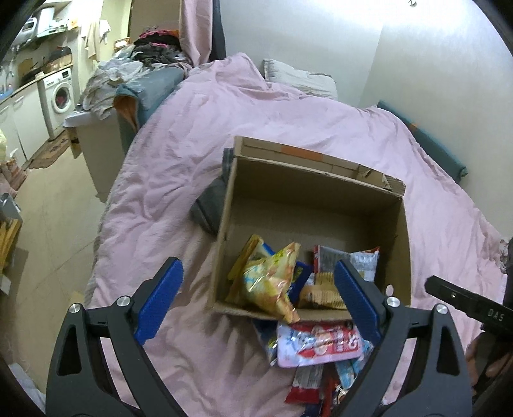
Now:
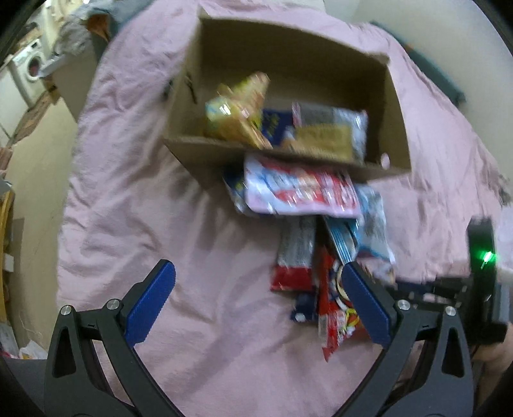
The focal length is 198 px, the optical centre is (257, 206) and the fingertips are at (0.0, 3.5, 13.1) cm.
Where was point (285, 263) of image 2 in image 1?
[298, 385]
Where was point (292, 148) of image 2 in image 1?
[311, 294]
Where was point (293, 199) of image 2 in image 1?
[312, 355]
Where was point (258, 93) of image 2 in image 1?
[291, 265]
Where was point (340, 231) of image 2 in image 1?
[344, 366]
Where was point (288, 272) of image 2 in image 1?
[300, 391]
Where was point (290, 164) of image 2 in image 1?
[311, 324]
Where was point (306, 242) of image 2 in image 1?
[316, 371]
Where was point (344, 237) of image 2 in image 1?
[346, 370]
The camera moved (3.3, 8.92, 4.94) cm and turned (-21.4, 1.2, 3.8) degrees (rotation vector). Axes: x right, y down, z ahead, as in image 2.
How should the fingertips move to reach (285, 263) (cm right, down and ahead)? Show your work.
In image 1: (298, 385)
Lens distortion: too large to triangulate
Depth by eye ≈ 19.6 cm
Right of the camera ≈ 2.8 cm
Down from the camera ≈ 5.9 cm
Offset = (right, down, depth) - fingertips = (2.8, 5.9, 19.6) - (0.0, 3.5, 13.1) = (2.8, 2.4, 6.5) cm
Is that point where the fingertips would close? no
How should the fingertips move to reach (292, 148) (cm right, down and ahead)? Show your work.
In image 1: (311, 294)
Lens distortion: too large to triangulate
Depth by eye ≈ 23.9 cm
Right of the camera ≈ 4.4 cm
Down from the camera ≈ -7.3 cm
Offset = (right, down, depth) - fingertips = (4.4, -7.3, 23.9) - (0.0, 3.5, 13.1) = (4.4, -10.8, 10.8) cm
Is that point where the fingertips would close? no
